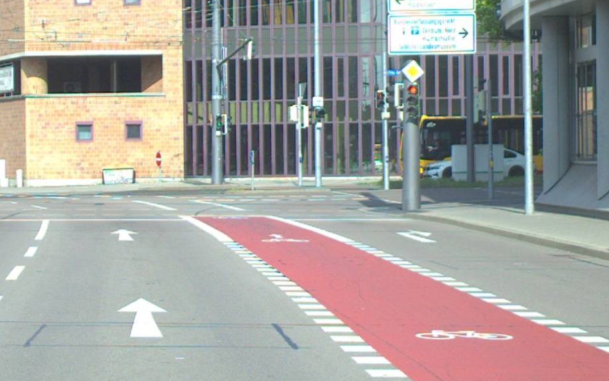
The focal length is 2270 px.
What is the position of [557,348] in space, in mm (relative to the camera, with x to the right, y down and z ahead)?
(2015, 1245, 18226)

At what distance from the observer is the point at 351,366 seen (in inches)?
647

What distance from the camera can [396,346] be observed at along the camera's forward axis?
18.2m

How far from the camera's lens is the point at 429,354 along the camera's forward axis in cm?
1745

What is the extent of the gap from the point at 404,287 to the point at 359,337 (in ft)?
23.6

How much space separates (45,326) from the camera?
1970 cm

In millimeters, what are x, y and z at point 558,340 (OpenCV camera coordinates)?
(2098, 1233, 18928)

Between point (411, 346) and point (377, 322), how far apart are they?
7.42ft

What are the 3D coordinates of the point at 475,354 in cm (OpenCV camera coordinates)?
(130, 124, 1744)

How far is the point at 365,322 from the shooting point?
2039cm

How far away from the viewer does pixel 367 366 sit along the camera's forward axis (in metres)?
16.4

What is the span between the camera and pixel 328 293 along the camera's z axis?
24.8m

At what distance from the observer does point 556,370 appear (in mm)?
16204

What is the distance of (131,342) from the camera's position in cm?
1814
